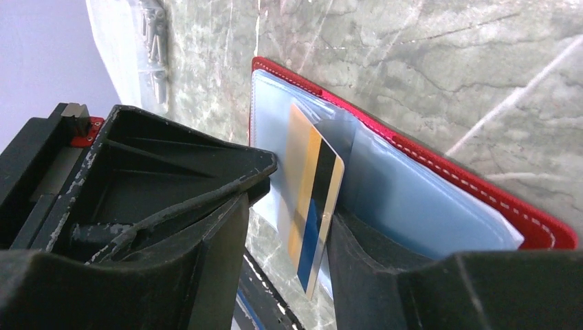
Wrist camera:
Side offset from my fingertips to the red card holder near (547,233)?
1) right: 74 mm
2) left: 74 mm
1) right: 74 mm
